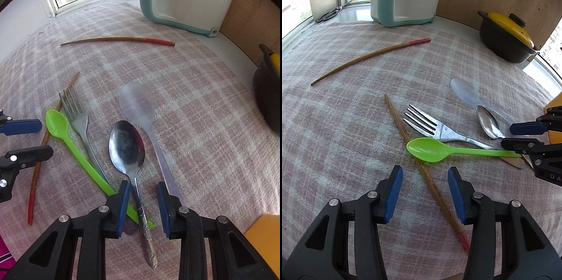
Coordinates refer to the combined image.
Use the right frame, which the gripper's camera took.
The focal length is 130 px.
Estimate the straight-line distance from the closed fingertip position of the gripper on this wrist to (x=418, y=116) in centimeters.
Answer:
5.9

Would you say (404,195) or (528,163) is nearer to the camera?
(404,195)

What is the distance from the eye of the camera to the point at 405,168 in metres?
0.13

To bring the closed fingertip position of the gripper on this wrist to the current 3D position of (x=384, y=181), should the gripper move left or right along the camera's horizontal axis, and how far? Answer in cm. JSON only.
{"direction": "left", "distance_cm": 3.0}

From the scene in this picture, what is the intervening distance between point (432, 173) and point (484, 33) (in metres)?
0.34

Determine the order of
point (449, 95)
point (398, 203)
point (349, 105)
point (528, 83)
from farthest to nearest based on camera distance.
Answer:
point (528, 83)
point (449, 95)
point (349, 105)
point (398, 203)

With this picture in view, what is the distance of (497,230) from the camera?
11.6 cm

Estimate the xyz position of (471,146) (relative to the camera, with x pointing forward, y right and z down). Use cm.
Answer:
(14.6, 5.7, 0.7)

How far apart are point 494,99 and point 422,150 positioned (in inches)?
5.57

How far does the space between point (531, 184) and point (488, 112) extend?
13.2 cm

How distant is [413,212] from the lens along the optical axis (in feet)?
0.38

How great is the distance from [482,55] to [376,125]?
254 millimetres

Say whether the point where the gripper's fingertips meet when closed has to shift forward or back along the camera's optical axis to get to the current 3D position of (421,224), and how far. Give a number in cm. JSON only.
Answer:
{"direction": "back", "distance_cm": 1.9}

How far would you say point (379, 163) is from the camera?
125 mm

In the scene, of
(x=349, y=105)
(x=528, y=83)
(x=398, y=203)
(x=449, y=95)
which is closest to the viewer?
(x=398, y=203)

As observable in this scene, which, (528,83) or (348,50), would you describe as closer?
(348,50)

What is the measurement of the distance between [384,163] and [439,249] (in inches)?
4.36

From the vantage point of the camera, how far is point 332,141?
122 millimetres

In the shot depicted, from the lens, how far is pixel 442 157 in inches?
5.03

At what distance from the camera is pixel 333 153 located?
11.9cm

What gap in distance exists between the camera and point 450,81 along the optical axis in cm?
17.2

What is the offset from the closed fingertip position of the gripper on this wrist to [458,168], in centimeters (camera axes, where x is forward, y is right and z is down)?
(0.4, 3.6, 0.0)

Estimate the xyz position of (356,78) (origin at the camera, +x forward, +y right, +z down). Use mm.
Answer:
(151, -90, -83)

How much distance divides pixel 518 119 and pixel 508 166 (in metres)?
0.09

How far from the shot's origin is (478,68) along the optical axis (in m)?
0.20

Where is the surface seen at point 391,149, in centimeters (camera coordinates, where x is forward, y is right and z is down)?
(13.1, -3.0, 1.0)
